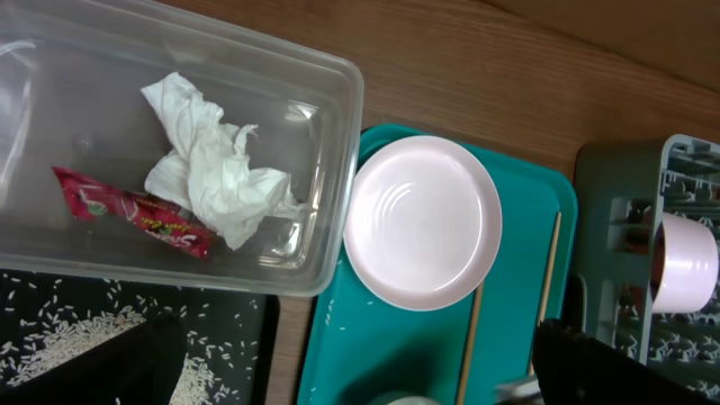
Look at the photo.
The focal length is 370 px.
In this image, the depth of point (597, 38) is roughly 47.0 cm.
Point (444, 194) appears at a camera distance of 41.3 cm.
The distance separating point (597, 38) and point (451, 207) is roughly 30.5 cm.
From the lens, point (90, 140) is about 32.0 cm away.
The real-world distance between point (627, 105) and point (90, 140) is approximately 64.0 cm.
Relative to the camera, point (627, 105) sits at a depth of 50.2 cm.
